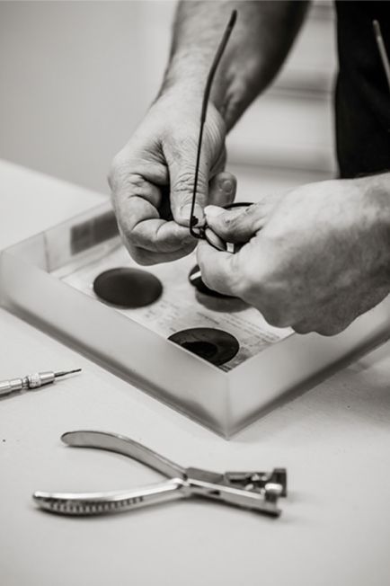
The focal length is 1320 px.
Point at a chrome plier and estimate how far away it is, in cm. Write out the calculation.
Position in the image: (167, 490)
Endpoints: (36, 492), (286, 488)
Size in the image = √((286 - 36)² + (492 - 488)²) = 250 px
Physical size ≈ 15.9 cm
Distance = focal length × physical size / size in the image = 1320 × 15.9 / 250 = 84.0 cm
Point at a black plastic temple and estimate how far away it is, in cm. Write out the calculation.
Position in the image: (204, 114)
Endpoints: (191, 235), (234, 10)
Size in the image = √((234 - 191)² + (235 - 10)²) = 229 px
Physical size ≈ 15.0 cm
Distance = focal length × physical size / size in the image = 1320 × 15.0 / 229 = 86.5 cm
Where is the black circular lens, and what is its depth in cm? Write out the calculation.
Position in the image: (208, 343)
Endpoints: (169, 336), (237, 350)
Size in the image = √((237 - 169)² + (350 - 336)²) = 69 px
Physical size ≈ 5.1 cm
Distance = focal length × physical size / size in the image = 1320 × 5.1 / 69 = 97.6 cm
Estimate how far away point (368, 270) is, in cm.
90.0
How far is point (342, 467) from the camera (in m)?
0.884
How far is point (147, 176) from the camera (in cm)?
102.9
